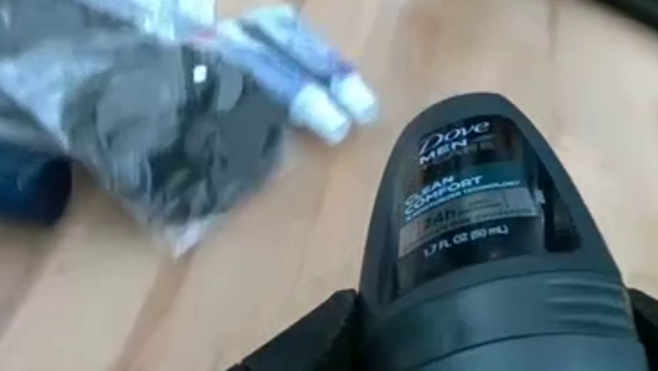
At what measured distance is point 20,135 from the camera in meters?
0.243

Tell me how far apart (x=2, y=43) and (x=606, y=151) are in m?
0.351

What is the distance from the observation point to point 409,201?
99mm

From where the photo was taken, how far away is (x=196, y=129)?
27.1 centimetres

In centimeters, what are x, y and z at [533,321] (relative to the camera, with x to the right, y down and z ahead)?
(2.6, 1.8, 7.1)

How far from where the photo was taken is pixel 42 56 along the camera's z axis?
254 millimetres

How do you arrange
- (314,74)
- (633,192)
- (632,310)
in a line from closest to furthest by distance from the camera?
(632,310) → (314,74) → (633,192)

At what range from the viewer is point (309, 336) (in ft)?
0.276

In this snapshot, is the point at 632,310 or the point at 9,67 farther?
the point at 9,67

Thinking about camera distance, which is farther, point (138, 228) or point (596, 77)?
point (596, 77)

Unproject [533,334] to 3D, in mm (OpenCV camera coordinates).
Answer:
(26, 19, 70)

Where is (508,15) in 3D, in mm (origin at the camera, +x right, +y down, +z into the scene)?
(146, -139, 461)

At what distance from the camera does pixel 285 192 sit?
11.49 inches

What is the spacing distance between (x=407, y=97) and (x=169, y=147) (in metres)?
0.158

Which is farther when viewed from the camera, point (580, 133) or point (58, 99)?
point (580, 133)

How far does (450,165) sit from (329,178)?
207 millimetres

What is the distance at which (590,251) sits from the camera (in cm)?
7.9

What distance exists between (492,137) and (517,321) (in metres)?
0.040

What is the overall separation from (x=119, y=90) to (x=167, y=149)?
0.101ft

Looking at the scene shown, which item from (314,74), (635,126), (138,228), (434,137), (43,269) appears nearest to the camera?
(434,137)

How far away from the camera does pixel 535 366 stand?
0.068m

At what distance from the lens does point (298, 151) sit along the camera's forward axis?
1.016 feet

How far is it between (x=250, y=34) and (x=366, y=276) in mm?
271
